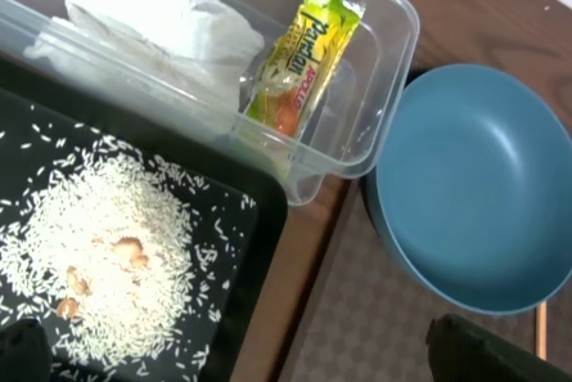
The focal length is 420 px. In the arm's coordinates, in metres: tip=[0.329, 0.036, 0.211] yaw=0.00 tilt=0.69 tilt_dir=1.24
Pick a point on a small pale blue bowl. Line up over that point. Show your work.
Small pale blue bowl: pixel (477, 188)
Where the gripper would land: (154, 293)
Error right in the picture ≈ 0.287 m
Error up in the picture ≈ 0.093 m
Picture right, in the arm's axes = (cos(yaw), sin(yaw)) = (cos(0.00), sin(0.00)) = (1.000, 0.000)
Picture up, in the arm's axes = (-sin(yaw), cos(yaw)) = (0.000, 1.000)
Move = error right * picture right + error up * picture up = 0.287 * (1.000, 0.000) + 0.093 * (0.000, 1.000) = (0.287, 0.093) m
Target = tip + move = (0.329, 0.036) + (0.287, 0.093) = (0.616, 0.129) m
Length of the move = sqrt(0.287^2 + 0.093^2) = 0.302 m
Already lined up (within 0.02 m)? 0.302 >= 0.02, so no
